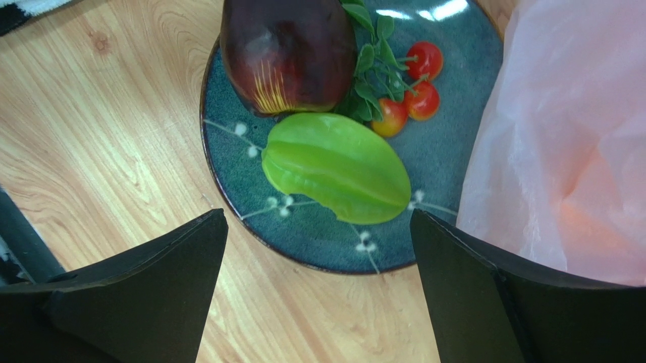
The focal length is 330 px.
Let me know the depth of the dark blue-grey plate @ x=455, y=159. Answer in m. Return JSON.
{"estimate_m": 0.236}
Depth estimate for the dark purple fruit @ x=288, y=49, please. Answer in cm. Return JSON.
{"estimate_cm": 15.4}
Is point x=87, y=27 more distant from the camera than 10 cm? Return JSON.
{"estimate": true}
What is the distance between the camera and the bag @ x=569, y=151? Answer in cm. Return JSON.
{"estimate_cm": 18.4}
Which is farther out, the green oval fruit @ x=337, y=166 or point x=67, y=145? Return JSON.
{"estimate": "point x=67, y=145"}
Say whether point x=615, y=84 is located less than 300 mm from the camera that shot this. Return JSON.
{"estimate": true}
